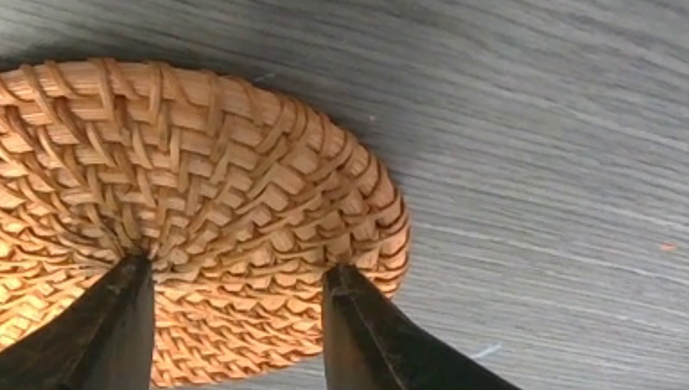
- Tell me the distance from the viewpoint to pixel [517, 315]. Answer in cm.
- About 18.8 cm from the camera.
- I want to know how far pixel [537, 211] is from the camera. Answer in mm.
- Approximately 154 mm.
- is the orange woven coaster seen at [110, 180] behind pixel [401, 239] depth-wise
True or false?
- false
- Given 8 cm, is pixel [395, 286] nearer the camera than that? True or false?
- false
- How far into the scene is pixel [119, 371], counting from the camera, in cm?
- 10.5 cm or so.
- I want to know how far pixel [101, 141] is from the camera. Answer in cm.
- About 11.6 cm from the camera.
